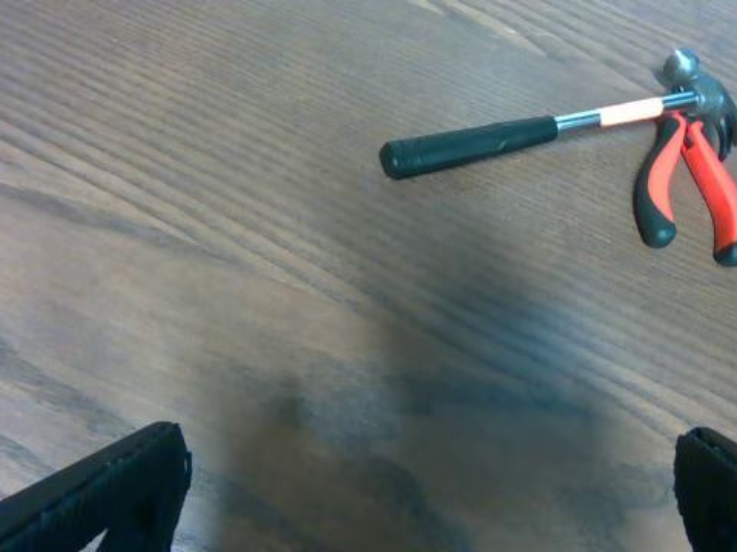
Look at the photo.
Q: up/down in my cam frame to face the red-handled pliers at 680,137
A: up
